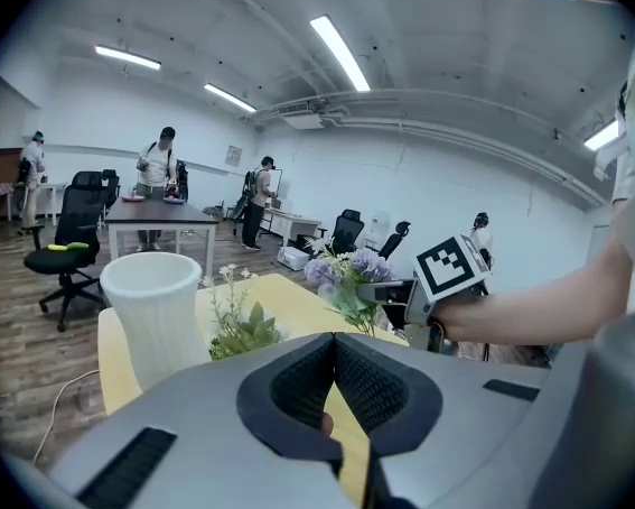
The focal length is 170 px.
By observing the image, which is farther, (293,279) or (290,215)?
(290,215)

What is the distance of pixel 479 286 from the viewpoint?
0.154m

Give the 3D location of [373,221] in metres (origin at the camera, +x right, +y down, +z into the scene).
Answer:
(1.134, -0.675, 3.298)

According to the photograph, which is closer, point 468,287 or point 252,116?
point 468,287

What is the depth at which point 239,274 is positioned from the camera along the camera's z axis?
88.72 inches

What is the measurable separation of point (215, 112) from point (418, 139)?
546.9 centimetres

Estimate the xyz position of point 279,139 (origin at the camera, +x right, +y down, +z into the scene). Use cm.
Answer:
(-125.9, -363.7, 475.6)

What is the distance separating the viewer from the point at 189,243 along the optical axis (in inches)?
107.35

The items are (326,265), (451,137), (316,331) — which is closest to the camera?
(326,265)

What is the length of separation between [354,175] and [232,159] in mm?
4123

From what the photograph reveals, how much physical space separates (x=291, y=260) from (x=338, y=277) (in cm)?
258.7

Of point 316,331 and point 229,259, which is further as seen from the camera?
point 229,259

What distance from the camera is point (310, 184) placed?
422.4cm

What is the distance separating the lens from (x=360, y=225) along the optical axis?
118.01 inches

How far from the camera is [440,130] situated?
6.756 feet

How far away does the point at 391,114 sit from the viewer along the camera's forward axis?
2.707 meters

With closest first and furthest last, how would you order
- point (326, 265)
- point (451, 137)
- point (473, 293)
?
1. point (473, 293)
2. point (326, 265)
3. point (451, 137)

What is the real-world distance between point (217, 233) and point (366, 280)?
13.856 ft

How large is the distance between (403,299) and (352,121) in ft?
12.869

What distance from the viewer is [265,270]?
8.565 feet

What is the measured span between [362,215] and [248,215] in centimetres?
236.2

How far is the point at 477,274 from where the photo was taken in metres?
0.139

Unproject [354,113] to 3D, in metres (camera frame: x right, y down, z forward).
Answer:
(0.776, -3.152, 3.082)
